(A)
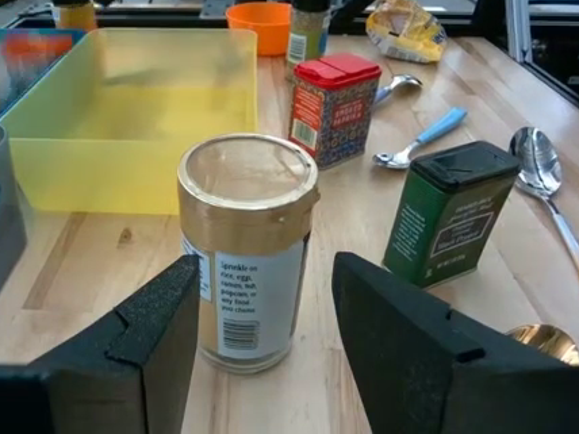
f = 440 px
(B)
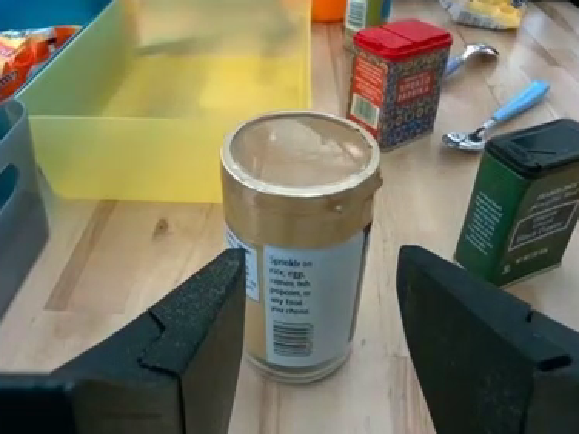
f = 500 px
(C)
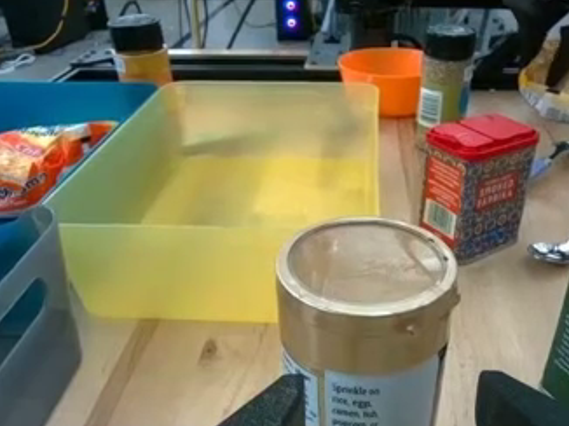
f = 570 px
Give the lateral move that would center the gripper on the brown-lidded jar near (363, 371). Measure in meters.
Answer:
left 0.003 metres
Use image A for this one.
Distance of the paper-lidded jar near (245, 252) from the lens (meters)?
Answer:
0.174 metres
